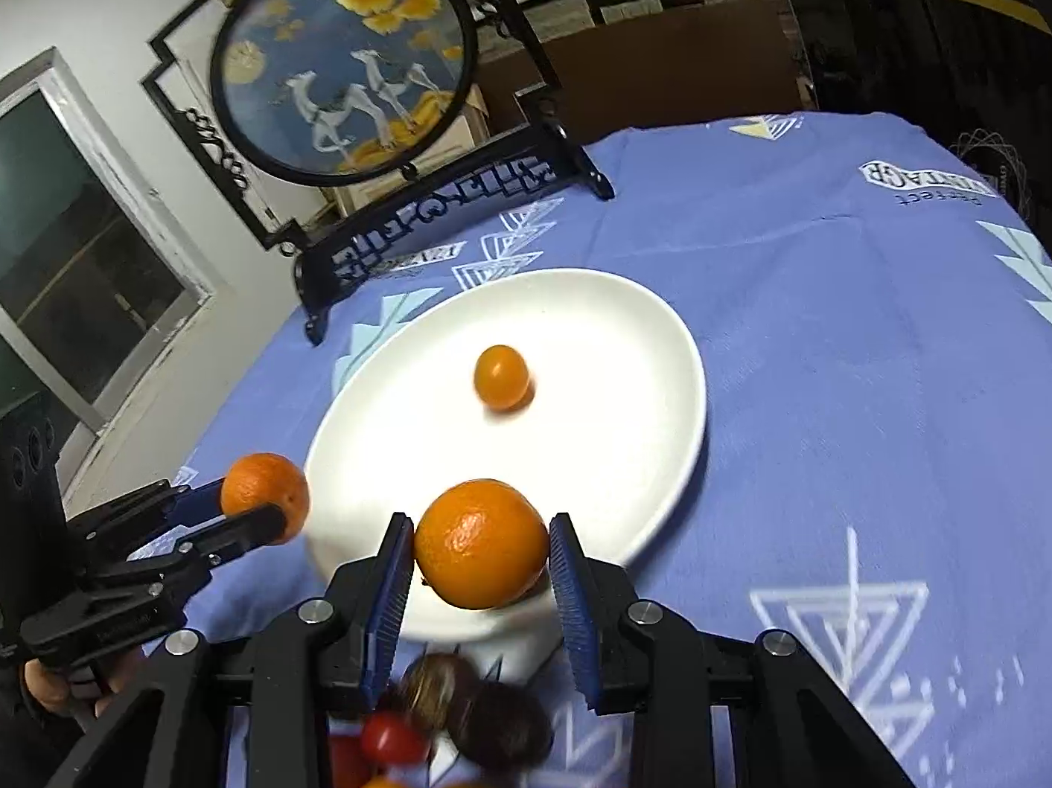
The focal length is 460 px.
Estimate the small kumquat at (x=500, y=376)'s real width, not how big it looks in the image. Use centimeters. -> 3.5 centimeters
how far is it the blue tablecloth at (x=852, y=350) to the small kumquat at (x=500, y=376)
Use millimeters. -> 214 millimeters
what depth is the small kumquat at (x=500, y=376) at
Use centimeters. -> 26.9 centimeters
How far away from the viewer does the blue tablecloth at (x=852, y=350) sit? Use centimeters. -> 19.8 centimeters
